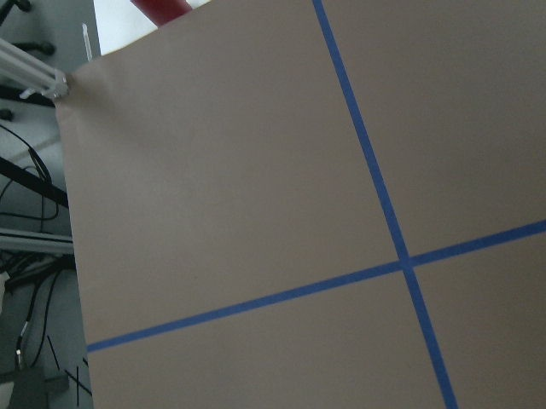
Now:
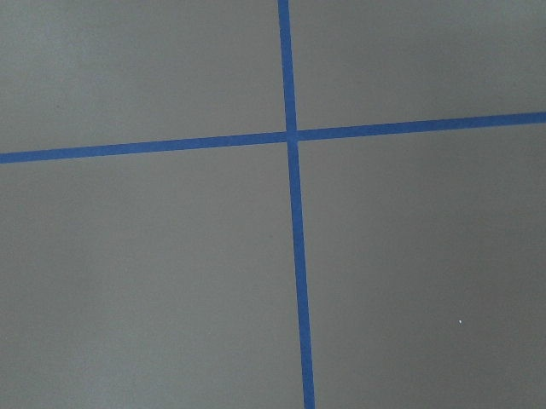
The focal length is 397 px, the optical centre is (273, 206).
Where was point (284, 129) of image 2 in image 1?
[397, 258]
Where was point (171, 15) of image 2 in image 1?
[273, 181]
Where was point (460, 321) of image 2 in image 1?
out of view
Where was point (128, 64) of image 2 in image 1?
[245, 229]
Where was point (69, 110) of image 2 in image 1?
[205, 278]
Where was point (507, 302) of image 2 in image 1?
out of view
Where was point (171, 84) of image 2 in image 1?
[285, 239]
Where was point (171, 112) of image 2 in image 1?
[289, 264]
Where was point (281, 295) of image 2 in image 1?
out of view
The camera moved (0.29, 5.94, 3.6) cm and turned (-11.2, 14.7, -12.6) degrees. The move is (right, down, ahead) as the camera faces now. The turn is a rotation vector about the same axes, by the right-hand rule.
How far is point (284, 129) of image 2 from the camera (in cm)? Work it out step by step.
In image 1: (397, 258)
Lens distortion: small
Corrected for the turn = (397, 258) rotated by (11.2, -14.7, 12.6) degrees = (286, 193)
Shift in y = 193 - 129 = 64 px
Pixels from centre = 193 - 206 = -13 px
Depth = (focal length * move down - pixels from centre * move ahead) / shift = (397 * 5.94 - (-13) * 3.6) / 64 = (2358.18 - (-46.8)) / 64 = 2404.98 / 64 = 37.6 cm
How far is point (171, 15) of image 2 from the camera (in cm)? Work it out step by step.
In image 1: (273, 181)
Lens distortion: small
Corrected for the turn = (273, 181) rotated by (11.2, -14.7, 12.6) degrees = (183, 88)
Shift in y = 88 - 15 = 73 px
Pixels from centre = 88 - 206 = -118 px
Depth = (focal length * move down - pixels from centre * move ahead) / shift = (397 * 5.94 - (-118) * 3.6) / 73 = (2358.18 - (-424.8)) / 73 = 2782.98 / 73 = 38.1 cm
